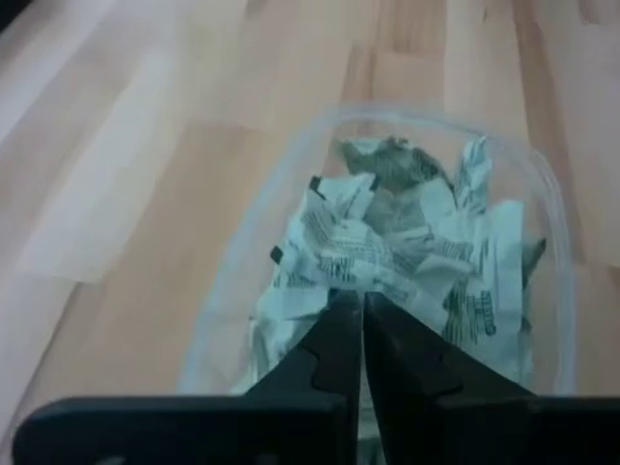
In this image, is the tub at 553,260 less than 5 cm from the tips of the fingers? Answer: Nope
